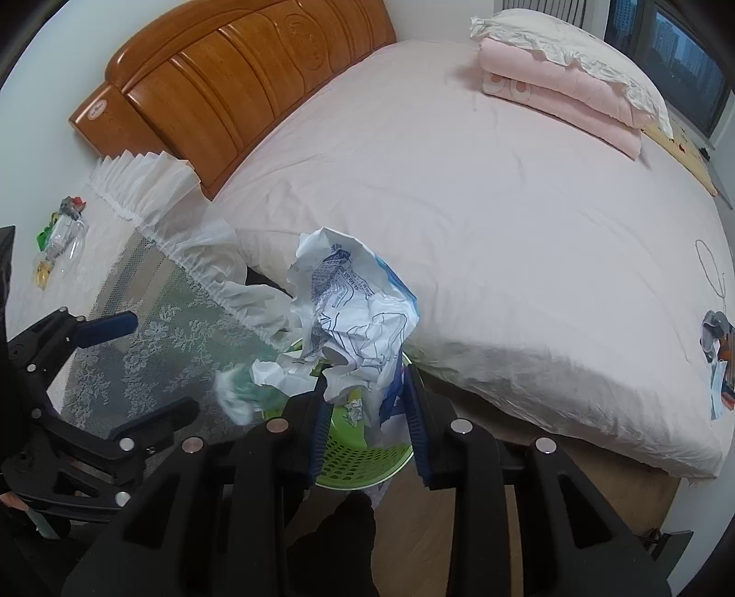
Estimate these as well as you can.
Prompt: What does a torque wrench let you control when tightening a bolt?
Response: How much twisting force is applied.

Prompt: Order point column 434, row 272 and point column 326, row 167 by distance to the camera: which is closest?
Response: point column 434, row 272

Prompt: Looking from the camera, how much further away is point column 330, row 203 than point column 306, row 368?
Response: approximately 0.473 m

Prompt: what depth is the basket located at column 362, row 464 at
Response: approximately 0.479 m

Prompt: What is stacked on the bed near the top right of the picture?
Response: It is a folded pink quilt or blanket with a white ruffled pillow on top.

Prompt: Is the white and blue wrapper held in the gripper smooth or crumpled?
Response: Crumpled.

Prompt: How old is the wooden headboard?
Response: Can't tell from the photo.

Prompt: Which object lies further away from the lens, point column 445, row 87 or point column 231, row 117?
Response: point column 445, row 87

